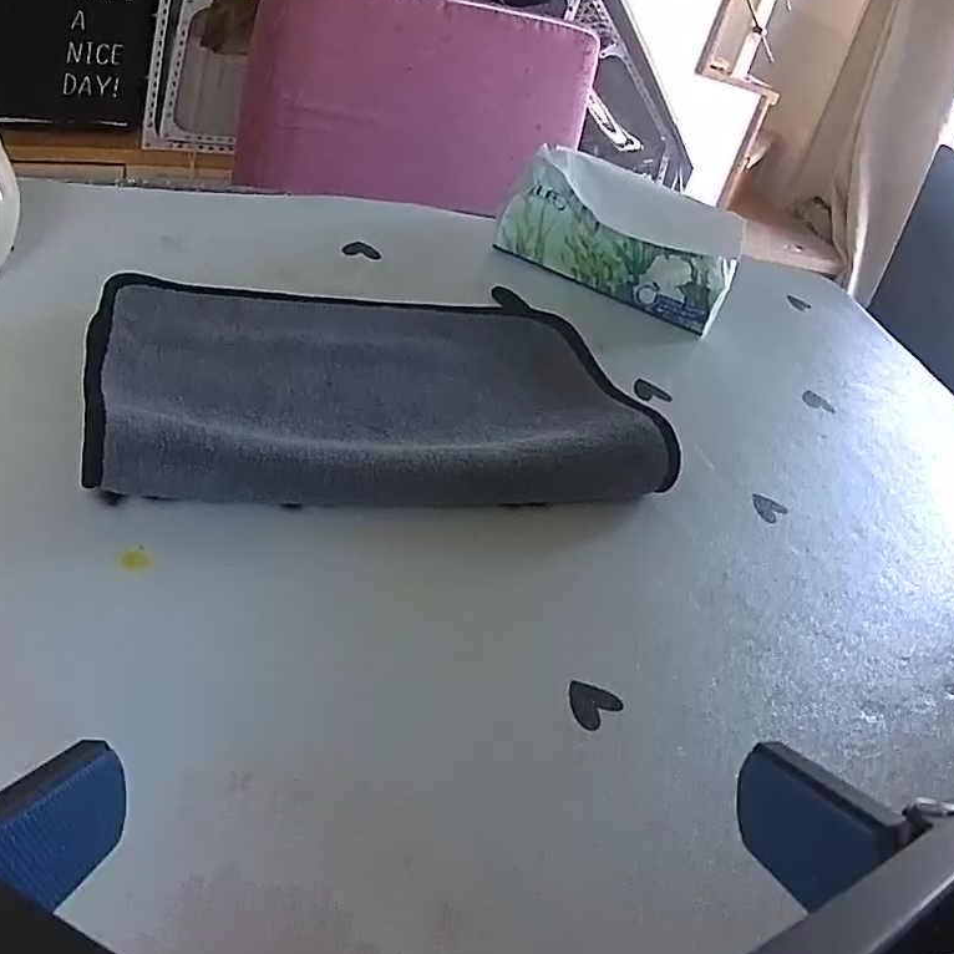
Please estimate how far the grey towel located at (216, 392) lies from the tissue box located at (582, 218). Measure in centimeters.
32.0

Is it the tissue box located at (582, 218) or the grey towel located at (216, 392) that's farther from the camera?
tissue box

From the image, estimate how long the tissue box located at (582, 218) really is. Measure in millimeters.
170

